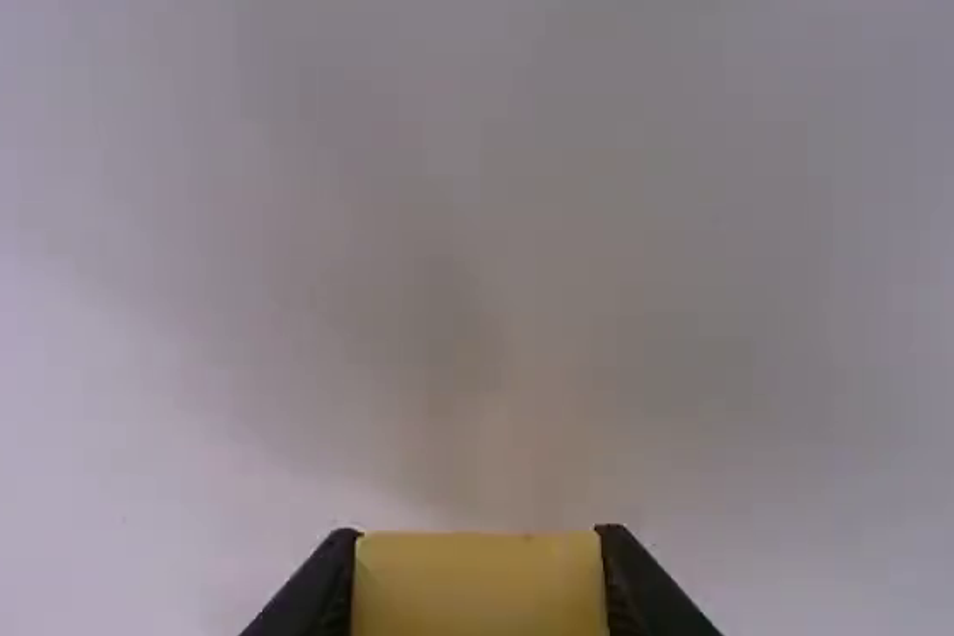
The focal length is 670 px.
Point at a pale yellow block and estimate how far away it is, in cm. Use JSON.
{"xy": [474, 626], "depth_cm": 8.1}
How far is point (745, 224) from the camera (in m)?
0.094
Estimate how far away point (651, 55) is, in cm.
8.5
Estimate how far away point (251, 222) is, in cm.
11.0
